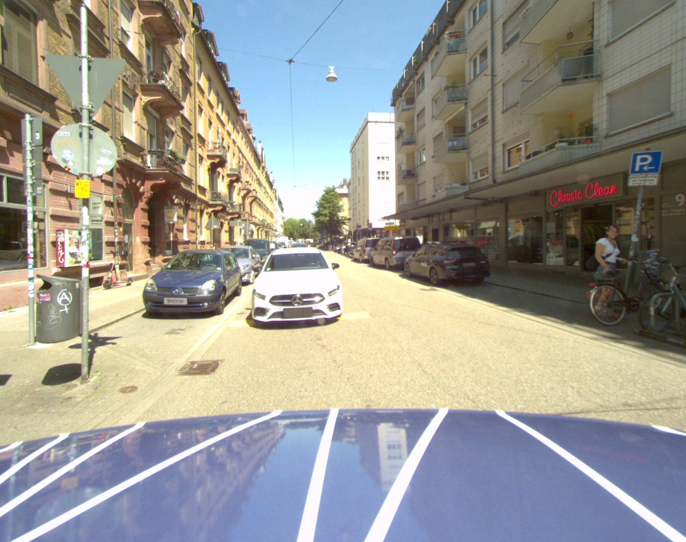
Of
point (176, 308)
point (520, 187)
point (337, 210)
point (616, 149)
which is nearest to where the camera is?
point (176, 308)

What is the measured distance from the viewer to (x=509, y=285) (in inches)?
440

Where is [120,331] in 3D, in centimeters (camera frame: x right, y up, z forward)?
(-432, -117, 625)

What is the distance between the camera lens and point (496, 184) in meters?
15.7

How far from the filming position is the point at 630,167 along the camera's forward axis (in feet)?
29.2

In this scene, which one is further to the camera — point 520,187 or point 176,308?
point 520,187

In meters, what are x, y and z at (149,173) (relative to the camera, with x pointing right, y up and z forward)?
(-7.87, 3.97, 12.66)

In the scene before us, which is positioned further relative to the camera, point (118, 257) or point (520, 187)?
point (520, 187)

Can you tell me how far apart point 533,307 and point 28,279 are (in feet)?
40.2

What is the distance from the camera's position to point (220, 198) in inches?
901

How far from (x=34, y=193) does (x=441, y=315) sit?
10.4m

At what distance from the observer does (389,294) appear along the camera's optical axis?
10362 mm

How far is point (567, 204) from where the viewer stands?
12.0 m

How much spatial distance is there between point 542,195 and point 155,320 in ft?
45.8

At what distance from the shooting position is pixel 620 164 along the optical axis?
8632mm

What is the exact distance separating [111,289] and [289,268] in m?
6.29

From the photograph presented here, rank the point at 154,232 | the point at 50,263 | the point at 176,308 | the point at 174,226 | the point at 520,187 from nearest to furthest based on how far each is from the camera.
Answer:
1. the point at 176,308
2. the point at 50,263
3. the point at 520,187
4. the point at 154,232
5. the point at 174,226

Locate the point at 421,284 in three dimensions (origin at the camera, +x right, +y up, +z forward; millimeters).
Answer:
(2995, -496, 12499)

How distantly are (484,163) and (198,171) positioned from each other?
1686cm

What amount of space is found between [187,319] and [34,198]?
18.2 feet

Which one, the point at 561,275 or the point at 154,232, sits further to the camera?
the point at 154,232

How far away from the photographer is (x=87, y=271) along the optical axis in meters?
9.41

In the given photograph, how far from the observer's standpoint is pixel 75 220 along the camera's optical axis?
8955 millimetres
